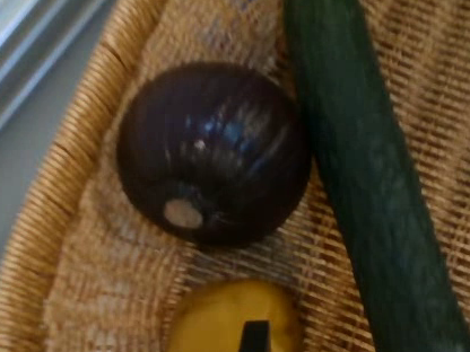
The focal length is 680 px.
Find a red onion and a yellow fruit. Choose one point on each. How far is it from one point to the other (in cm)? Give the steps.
Red onion: at (214, 155), depth ≈ 26.5 cm
Yellow fruit: at (226, 341), depth ≈ 26.3 cm
Difference across the image ≈ 7.2 cm
Depth difference = 26.5 - 26.3 = 0.2 cm
Straight-line distance = sqrt(difference across the image^2 + depth difference^2) = sqrt(7.2^2 + 0.2^2) = 7.2 cm
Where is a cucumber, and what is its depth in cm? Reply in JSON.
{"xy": [382, 211], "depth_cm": 26.3}
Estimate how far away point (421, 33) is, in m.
0.34
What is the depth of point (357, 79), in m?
0.28
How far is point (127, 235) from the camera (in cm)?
31.4
